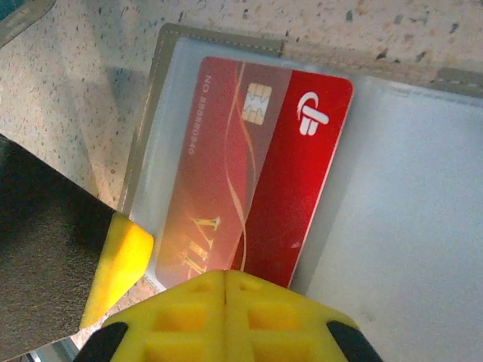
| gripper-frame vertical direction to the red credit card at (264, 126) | Up |
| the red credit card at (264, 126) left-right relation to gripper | Right |
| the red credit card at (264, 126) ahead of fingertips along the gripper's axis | 0.8 in |
